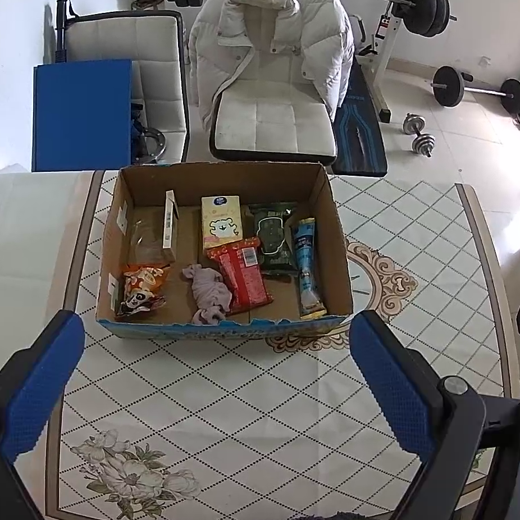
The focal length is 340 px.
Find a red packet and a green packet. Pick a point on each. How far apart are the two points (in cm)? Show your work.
Red packet: at (238, 261), depth ≈ 52.7 cm
Green packet: at (269, 218), depth ≈ 56.4 cm
Offset across the image ≈ 8.5 cm
Depth offset = 56.4 − 52.7 = 3.7 cm
Distance = √(offset across the image² + depth offset²) = √(8.5² + 3.7²) = 9.3 cm
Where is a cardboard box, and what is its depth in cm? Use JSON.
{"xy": [142, 188], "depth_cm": 59.0}
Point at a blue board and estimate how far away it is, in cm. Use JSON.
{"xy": [82, 99], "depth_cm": 93.3}
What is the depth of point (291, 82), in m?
1.29
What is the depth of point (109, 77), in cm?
93.4
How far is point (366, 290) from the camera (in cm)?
55.2
